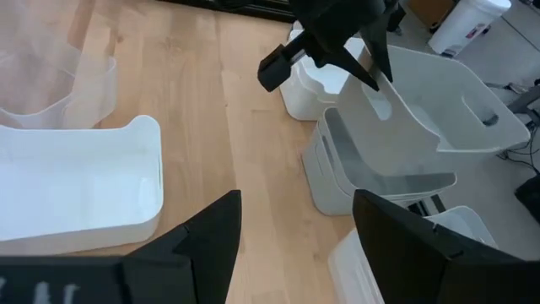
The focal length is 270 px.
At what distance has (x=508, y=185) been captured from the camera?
2.043 meters

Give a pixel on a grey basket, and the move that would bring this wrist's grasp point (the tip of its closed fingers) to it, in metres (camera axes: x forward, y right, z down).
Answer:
(447,111), offset (0.286, 0.249, -0.081)

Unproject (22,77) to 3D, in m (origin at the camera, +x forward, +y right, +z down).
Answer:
(0.393, -0.358, -0.111)

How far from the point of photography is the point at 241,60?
56.2 cm

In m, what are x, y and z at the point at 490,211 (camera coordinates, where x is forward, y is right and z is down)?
(1.834, 1.499, 0.388)

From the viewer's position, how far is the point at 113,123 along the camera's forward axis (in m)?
0.396

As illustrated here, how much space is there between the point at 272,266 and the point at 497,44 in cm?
459.2

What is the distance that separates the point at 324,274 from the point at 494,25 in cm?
509.9

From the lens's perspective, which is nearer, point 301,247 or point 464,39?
point 301,247

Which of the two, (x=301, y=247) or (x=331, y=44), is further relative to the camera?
(x=301, y=247)

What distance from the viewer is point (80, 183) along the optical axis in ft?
1.102

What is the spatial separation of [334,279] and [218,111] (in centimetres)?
31.4

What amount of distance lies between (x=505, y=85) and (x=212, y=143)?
3.696 meters

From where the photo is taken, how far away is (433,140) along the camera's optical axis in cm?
24.1

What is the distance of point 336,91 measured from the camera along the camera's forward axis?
0.463 meters

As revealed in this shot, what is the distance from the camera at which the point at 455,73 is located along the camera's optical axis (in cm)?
37.7

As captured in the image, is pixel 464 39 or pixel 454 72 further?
pixel 464 39

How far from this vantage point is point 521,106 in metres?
2.204
